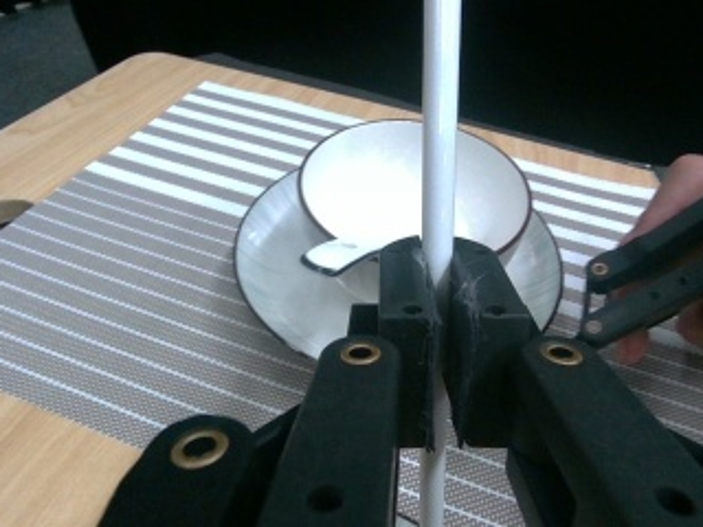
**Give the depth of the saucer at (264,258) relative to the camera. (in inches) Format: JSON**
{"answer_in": 11}

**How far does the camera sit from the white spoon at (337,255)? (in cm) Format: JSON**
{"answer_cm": 18}

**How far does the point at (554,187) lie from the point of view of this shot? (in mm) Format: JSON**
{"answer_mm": 352}

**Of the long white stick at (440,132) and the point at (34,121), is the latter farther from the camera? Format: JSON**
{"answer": true}

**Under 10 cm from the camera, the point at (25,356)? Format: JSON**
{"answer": false}

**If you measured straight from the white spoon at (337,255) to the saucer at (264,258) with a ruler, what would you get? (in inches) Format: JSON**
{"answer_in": 4}

